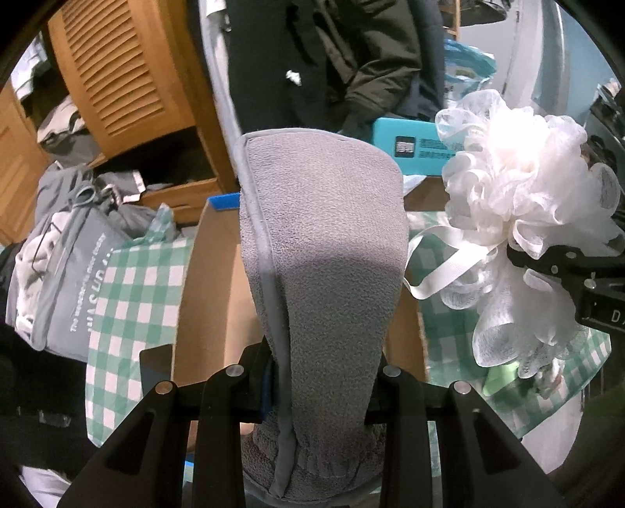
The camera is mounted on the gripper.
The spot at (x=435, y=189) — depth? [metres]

0.576 metres

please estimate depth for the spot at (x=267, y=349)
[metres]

0.092 metres

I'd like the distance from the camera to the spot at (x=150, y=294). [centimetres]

35.6 centimetres

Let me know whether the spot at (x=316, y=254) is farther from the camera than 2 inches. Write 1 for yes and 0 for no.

1

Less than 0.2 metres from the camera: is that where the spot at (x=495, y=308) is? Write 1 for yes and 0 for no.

1

